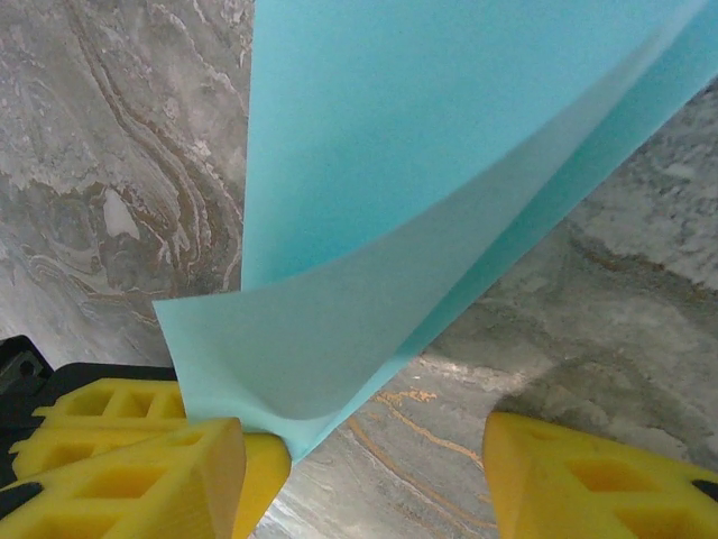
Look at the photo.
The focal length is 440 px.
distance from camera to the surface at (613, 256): 0.07 metres
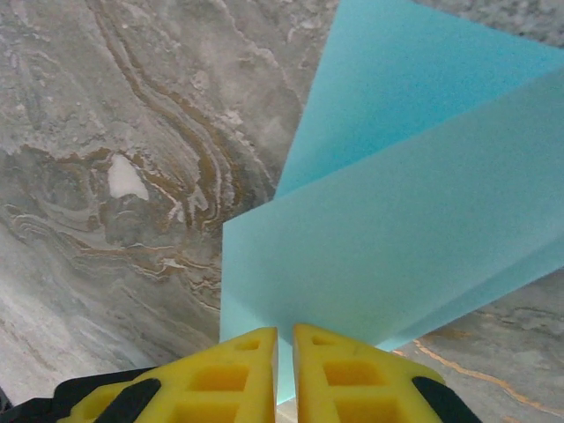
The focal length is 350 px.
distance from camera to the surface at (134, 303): 0.15 metres
